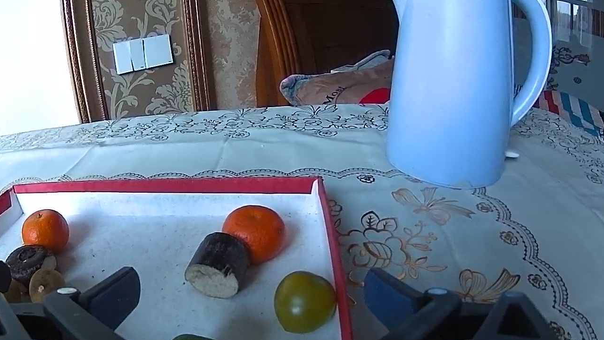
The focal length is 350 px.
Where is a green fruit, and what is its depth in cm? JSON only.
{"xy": [305, 298], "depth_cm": 17.5}
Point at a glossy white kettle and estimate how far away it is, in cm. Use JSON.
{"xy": [455, 108], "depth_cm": 29.8}
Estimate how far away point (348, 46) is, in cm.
136.9
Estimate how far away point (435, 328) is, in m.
0.069
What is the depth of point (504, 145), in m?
0.310
